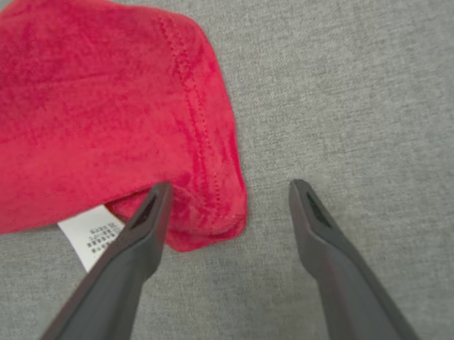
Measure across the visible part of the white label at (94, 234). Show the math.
Actual size ~ 2.2 cm
Endpoints: (73, 247), (119, 219)
Size in pixels = sqrt((119 - 73)**2 + (247 - 219)**2) = 54 px
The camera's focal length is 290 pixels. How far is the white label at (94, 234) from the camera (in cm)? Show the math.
Depth = focal length * actual size / size in pixels = 290 * 2.2 / 54 = 11.8 cm
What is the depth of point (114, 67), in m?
0.12
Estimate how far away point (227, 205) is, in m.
0.11
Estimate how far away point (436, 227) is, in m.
0.09
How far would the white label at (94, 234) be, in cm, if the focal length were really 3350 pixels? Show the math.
Depth = focal length * actual size / size in pixels = 3350 * 2.2 / 54 = 136.5 cm
